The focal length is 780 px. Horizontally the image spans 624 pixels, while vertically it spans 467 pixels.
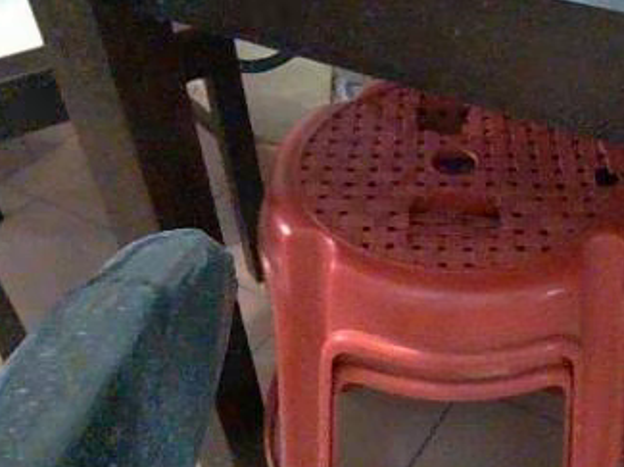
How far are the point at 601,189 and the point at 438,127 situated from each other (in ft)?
0.48

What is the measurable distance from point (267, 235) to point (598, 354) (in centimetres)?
26.2

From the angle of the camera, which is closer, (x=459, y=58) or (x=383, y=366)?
(x=459, y=58)

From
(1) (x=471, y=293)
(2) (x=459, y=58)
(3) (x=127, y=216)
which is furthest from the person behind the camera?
(3) (x=127, y=216)

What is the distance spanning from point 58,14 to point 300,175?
19.7 centimetres

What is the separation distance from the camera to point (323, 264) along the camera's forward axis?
0.55 meters

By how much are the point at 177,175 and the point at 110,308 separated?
570mm

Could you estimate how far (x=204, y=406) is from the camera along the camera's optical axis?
9.4 centimetres

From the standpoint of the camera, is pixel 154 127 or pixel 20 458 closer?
pixel 20 458

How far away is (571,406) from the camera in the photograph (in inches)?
23.06

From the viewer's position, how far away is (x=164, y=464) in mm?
82

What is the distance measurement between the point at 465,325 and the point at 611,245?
0.12 meters

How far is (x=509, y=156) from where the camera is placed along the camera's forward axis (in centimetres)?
59.3

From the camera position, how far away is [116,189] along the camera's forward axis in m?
0.62

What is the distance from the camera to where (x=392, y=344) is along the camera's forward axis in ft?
1.76

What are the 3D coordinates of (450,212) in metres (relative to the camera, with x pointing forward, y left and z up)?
(0.559, -0.101, 0.016)

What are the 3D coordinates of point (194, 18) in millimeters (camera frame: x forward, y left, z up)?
(445, 64, 119)

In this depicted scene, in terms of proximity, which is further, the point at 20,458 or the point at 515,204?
the point at 515,204

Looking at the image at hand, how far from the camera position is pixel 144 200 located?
0.62 meters

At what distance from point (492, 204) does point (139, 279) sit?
1.630 ft

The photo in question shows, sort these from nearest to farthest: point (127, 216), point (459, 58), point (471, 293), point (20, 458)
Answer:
point (20, 458) < point (459, 58) < point (471, 293) < point (127, 216)

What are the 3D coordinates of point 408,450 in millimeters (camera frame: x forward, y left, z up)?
(941, -117, -264)

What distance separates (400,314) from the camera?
524 mm
